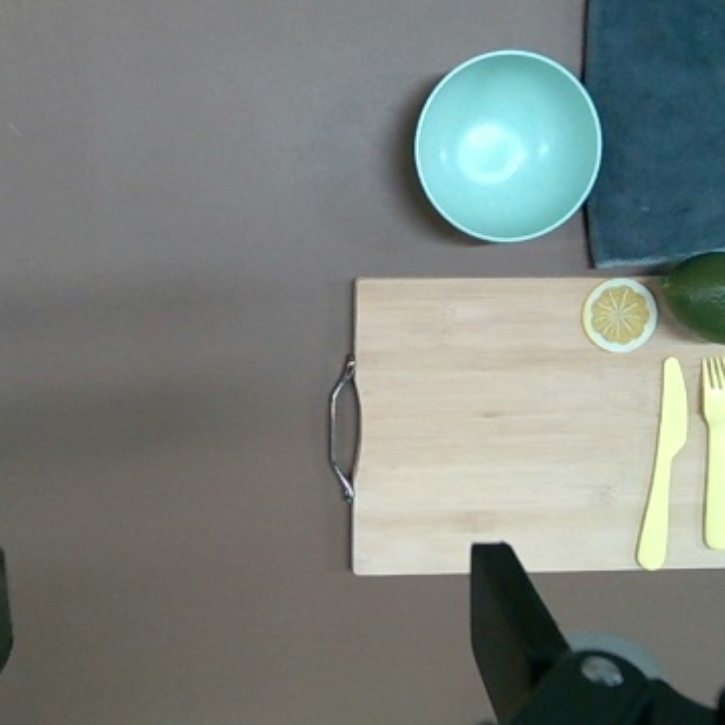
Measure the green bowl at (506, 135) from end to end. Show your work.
Real span ≈ 13.4 cm
Endpoints: (507, 51), (507, 240)
Span in the image = 240 - 51 = 189 px
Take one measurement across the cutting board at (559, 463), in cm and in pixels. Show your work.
Real span ≈ 23.5 cm
Endpoints: (559, 279), (559, 569)
Span in the image = 569 - 279 = 290 px
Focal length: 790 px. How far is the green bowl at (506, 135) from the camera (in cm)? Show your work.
Distance = focal length × real span / span in the image = 790 × 13.4 / 189 = 56.0 cm
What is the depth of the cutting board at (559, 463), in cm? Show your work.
Distance = focal length × real span / span in the image = 790 × 23.5 / 290 = 64.0 cm
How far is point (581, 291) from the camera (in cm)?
60.7
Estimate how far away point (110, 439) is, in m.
0.609
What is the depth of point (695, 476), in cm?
62.6
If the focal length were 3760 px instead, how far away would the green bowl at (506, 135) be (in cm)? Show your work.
Distance = focal length × real span / span in the image = 3760 × 13.4 / 189 = 266.6 cm
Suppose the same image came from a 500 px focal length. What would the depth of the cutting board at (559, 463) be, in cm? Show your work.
Distance = focal length × real span / span in the image = 500 × 23.5 / 290 = 40.5 cm
